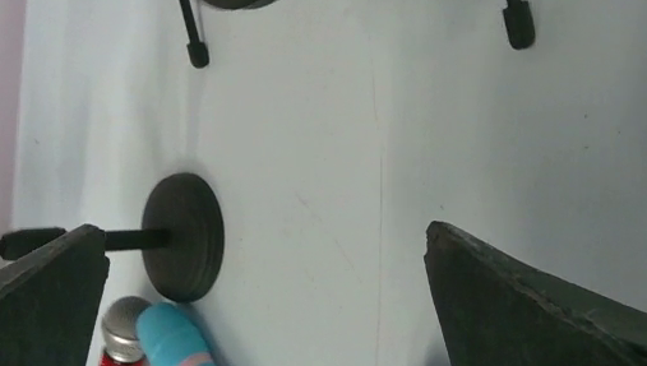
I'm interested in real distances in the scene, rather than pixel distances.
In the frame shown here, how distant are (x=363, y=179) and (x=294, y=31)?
12.2 centimetres

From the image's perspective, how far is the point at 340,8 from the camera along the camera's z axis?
0.357m

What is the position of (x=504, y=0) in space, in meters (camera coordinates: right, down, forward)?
(0.091, -0.092, 0.284)

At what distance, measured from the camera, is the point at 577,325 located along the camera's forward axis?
0.274 ft

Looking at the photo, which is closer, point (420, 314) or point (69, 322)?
point (69, 322)

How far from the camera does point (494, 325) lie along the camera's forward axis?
0.110 metres

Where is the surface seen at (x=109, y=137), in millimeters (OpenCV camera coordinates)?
(-233, -50, 574)

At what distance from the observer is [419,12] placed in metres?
0.318

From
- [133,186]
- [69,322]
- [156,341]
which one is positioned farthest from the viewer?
[133,186]

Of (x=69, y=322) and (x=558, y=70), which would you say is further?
(x=558, y=70)

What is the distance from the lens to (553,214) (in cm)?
26.7

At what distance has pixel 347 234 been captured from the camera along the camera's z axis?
35.0cm

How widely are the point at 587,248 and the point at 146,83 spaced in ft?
1.359

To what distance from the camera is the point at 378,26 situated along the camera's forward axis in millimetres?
337

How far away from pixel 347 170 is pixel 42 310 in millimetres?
261

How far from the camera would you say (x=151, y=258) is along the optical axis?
18.83 inches

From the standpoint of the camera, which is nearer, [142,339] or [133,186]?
[142,339]

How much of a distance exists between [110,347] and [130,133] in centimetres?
20.9

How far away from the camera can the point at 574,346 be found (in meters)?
0.083

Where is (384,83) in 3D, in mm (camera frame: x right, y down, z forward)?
(36, -60, 333)

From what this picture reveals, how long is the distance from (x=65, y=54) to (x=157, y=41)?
226 mm

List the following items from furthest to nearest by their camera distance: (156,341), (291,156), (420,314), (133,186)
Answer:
(133,186) > (156,341) > (291,156) > (420,314)

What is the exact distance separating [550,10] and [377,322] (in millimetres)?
192
